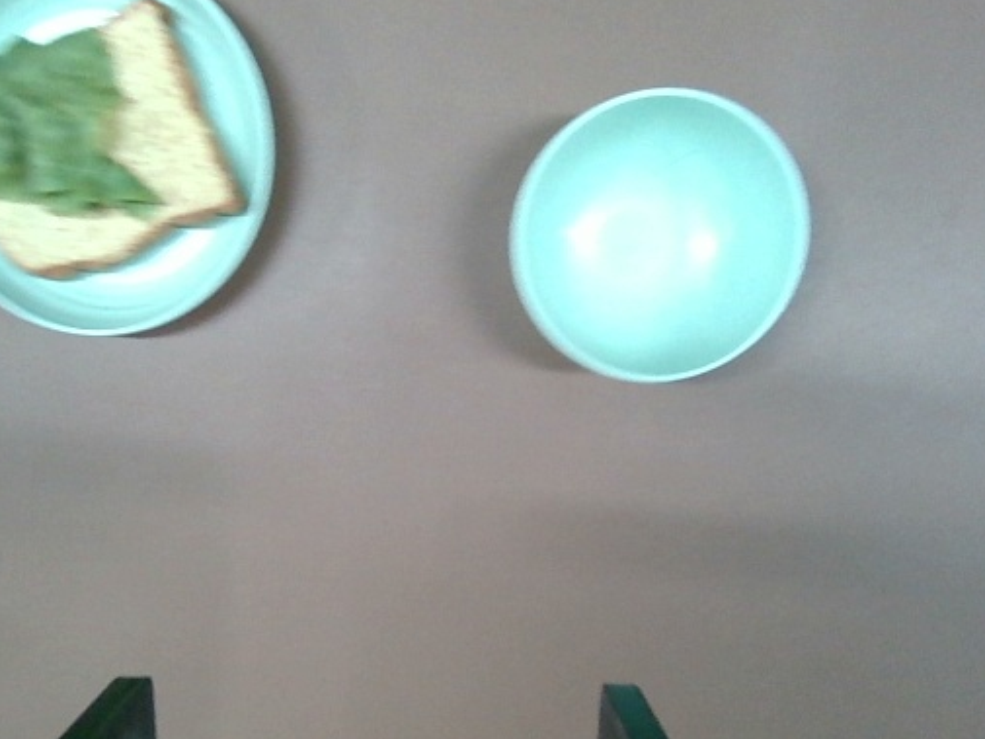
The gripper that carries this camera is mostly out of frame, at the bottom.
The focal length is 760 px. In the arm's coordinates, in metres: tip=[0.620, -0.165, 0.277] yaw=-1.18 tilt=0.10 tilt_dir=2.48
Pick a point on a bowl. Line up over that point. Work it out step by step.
Bowl: at (660, 221)
Spot straight below the gripper: (448, 481)
Offset right in the picture ~ 0.114 m
Offset up in the picture ~ 0.141 m
Picture right, in the arm's axes = (cos(yaw), sin(yaw)) = (cos(-1.18), sin(-1.18)) = (0.381, -0.925)
Picture up, in the arm's axes = (-sin(yaw), cos(yaw)) = (0.925, 0.381)
Move = offset right * picture right + offset up * picture up = 0.114 * (0.381, -0.925) + 0.141 * (0.925, 0.381) = (0.174, -0.052) m
New position = tip + move = (0.620, -0.165) + (0.174, -0.052) = (0.794, -0.217) m
Length of the move = sqrt(0.174**2 + (-0.052)**2) = 0.182 m
Lined up before the move (within 0.02 m)? 0.182 >= 0.02, so no
